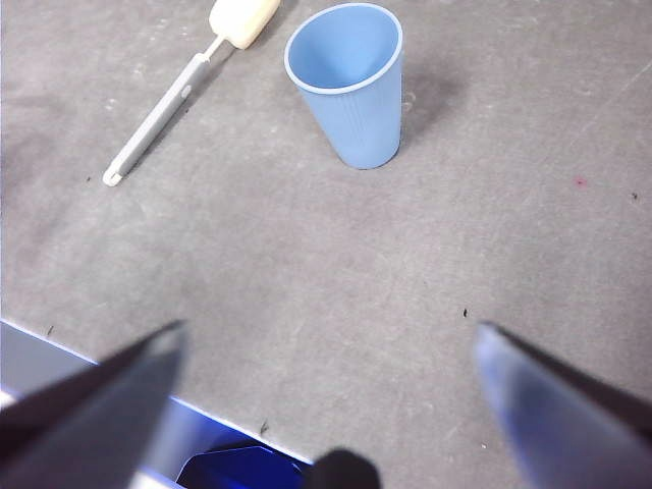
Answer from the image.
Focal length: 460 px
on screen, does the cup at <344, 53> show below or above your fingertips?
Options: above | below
above

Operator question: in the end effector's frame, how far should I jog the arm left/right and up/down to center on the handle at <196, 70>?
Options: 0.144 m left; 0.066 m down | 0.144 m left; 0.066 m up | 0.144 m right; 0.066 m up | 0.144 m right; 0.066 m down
0.144 m left; 0.066 m up

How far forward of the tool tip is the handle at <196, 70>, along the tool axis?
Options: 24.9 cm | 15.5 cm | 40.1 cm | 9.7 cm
40.1 cm

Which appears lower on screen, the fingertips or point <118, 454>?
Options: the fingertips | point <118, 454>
point <118, 454>

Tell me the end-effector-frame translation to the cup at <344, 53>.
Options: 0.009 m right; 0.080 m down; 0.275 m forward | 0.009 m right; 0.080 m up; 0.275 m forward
0.009 m right; 0.080 m up; 0.275 m forward

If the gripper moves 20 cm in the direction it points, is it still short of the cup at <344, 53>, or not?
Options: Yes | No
Yes

